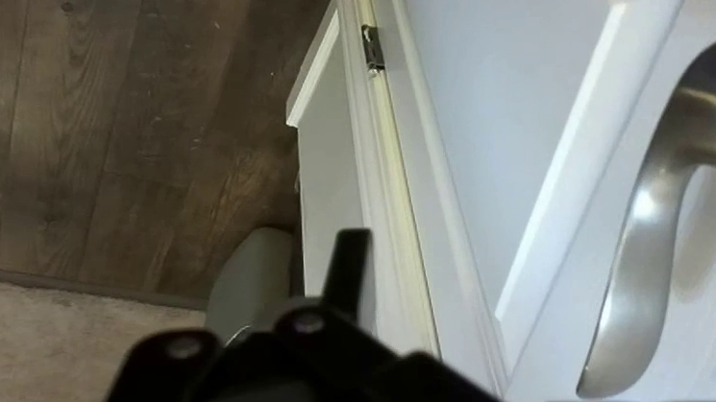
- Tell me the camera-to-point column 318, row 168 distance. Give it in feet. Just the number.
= 3.4
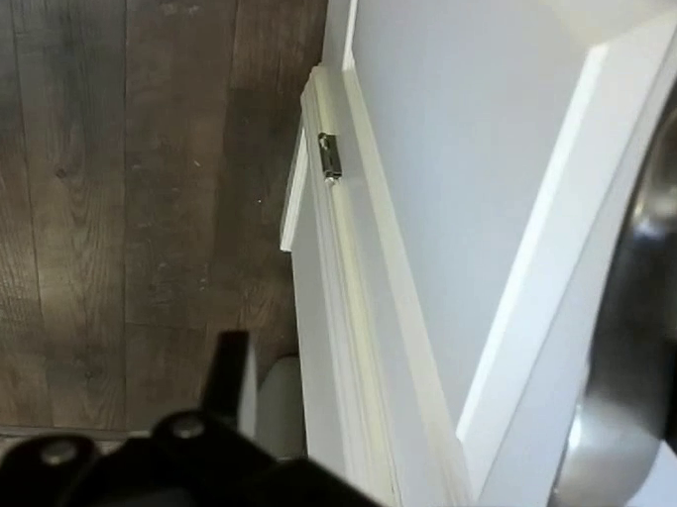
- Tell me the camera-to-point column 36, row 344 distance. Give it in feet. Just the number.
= 4.5
